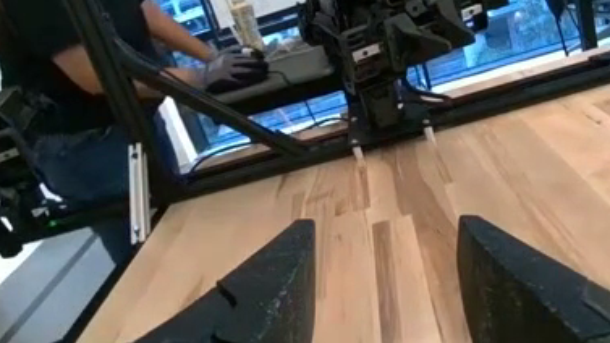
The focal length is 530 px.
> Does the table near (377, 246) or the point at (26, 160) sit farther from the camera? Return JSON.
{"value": "point at (26, 160)"}
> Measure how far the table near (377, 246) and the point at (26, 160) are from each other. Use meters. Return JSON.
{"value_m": 0.568}
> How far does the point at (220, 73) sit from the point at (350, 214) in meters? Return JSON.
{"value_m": 0.717}
